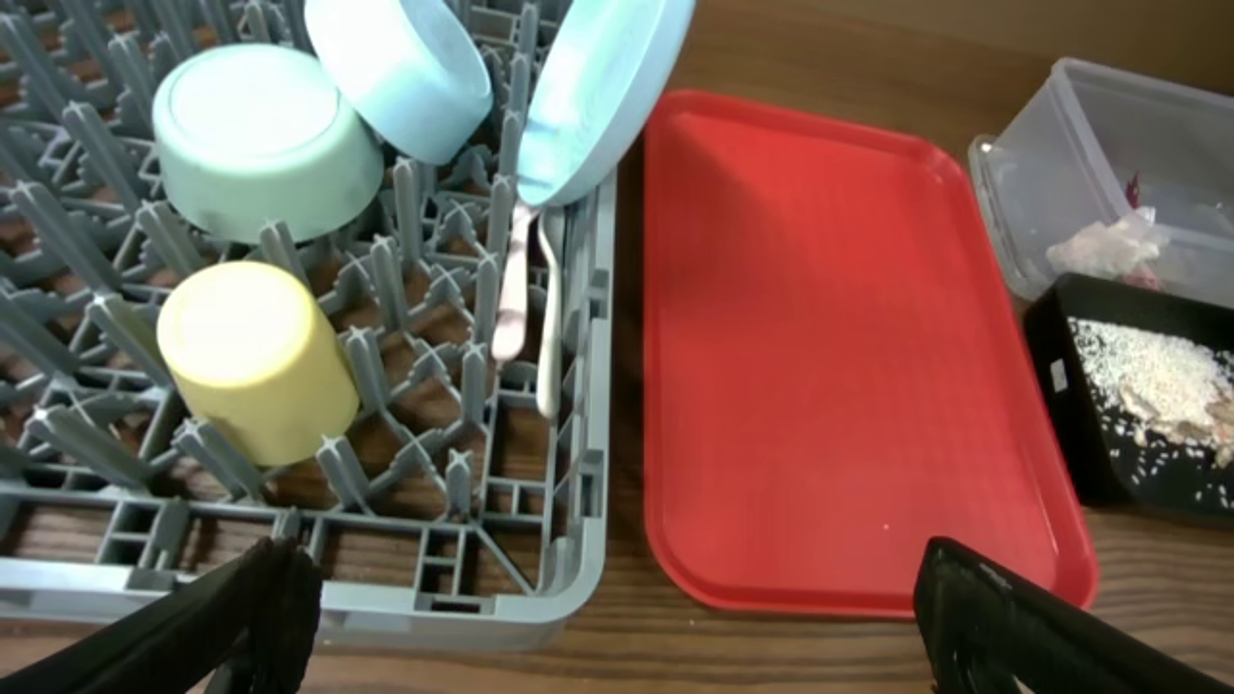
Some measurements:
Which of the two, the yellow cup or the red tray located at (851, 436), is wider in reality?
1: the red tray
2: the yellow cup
1: the red tray
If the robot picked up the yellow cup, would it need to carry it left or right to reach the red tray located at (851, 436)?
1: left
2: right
2: right
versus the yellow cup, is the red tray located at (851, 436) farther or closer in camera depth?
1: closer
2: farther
2: farther
